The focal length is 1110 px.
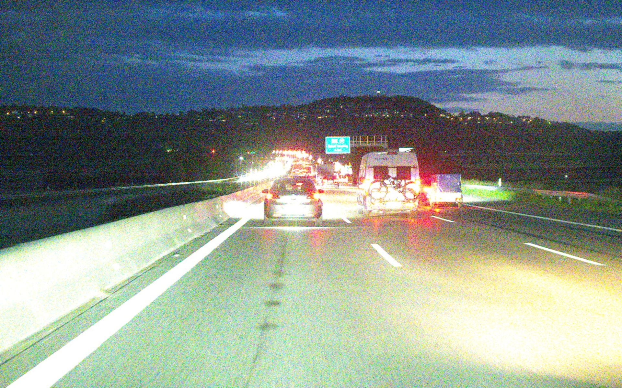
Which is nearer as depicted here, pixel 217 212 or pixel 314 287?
pixel 314 287

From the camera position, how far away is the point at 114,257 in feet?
50.3

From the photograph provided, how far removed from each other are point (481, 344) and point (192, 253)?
1178 centimetres

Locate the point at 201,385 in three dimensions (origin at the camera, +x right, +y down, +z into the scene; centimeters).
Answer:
(-77, 141, 805)

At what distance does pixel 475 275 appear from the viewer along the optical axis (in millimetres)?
17106

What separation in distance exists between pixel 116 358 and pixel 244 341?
1.44 m

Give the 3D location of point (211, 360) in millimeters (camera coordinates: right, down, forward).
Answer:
(-802, 1388, 9078)

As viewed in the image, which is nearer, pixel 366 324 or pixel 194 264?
pixel 366 324

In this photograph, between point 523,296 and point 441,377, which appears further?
point 523,296

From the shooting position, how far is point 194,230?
82.7 feet

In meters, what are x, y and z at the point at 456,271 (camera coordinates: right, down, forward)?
(2.38, 1.31, 17.94)

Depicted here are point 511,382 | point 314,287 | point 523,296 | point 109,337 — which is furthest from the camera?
point 314,287

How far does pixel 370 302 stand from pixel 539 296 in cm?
235

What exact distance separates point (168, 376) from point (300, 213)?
2341 cm

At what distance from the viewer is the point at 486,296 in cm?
1433

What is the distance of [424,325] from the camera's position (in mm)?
11405

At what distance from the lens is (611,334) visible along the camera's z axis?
10.8 metres

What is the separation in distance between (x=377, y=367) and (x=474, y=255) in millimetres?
12577

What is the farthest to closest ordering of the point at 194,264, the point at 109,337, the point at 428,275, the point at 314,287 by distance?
1. the point at 194,264
2. the point at 428,275
3. the point at 314,287
4. the point at 109,337

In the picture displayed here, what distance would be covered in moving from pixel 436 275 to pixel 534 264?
9.41 feet

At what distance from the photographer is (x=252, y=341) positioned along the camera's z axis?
1023 centimetres

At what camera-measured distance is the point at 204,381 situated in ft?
26.8

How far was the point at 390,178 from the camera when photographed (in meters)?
39.4
